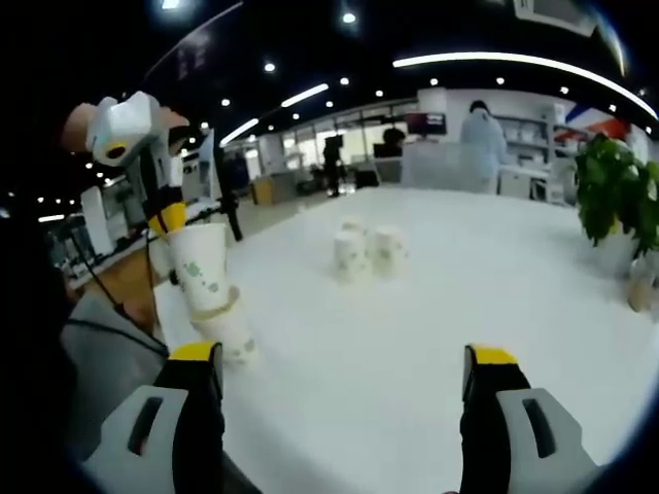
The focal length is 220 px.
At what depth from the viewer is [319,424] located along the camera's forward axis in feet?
0.52

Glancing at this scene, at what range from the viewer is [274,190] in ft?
16.62

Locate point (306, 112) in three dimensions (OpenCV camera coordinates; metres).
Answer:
(-0.920, -3.706, 4.971)

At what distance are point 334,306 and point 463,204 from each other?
699 millimetres

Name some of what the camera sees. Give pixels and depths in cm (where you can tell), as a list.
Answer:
- table (432, 329): 25.2 cm
- potted plant (617, 195)
- white coat (483, 139)

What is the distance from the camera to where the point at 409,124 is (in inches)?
99.64

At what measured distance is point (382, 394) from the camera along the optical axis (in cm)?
18.3

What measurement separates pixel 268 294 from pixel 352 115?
593.1cm

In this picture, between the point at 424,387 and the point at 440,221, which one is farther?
the point at 440,221

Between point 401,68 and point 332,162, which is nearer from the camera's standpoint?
point 401,68

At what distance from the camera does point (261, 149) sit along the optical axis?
5037 millimetres

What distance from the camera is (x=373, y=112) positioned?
15.949 feet

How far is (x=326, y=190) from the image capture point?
5526 millimetres

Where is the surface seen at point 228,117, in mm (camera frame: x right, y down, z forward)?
(-2748, -3252, 4093)

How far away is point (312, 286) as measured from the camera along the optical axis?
39.2 cm

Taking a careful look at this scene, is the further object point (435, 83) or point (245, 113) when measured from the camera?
point (245, 113)

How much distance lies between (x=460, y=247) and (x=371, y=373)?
0.36 metres

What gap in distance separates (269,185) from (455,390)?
544.4 centimetres
